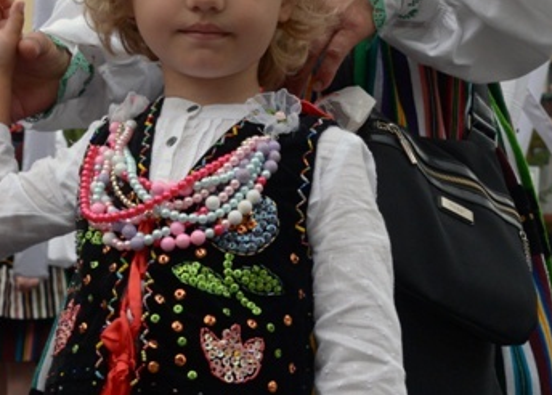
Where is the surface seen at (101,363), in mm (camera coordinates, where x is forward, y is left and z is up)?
(1590, 191, -182)

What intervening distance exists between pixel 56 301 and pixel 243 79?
171 inches

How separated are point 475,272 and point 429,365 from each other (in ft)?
0.44

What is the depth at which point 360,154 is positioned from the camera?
170cm

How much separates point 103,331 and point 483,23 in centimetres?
78

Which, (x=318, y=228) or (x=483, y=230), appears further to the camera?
(x=483, y=230)

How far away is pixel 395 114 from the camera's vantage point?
2108 millimetres

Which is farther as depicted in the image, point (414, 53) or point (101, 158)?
point (414, 53)

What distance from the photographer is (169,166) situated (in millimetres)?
1693

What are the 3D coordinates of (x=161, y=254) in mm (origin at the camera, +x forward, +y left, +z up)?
(1604, 127, -63)

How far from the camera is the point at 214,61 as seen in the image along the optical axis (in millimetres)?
1687

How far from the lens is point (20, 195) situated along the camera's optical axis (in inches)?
68.4

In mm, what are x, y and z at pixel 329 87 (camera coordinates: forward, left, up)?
(2055, -76, 155)

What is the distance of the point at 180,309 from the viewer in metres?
1.56

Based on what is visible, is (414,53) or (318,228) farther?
(414,53)

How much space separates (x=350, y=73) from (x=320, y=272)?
0.54m

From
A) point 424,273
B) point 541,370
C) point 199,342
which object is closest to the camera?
point 199,342

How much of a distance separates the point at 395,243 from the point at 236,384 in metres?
0.38

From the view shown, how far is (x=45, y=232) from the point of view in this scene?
1.77 metres

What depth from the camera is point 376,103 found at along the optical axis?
205cm

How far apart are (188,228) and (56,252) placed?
11.7ft

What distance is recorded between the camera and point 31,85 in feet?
6.66

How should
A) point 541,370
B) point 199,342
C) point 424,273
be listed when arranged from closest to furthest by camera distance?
1. point 199,342
2. point 424,273
3. point 541,370
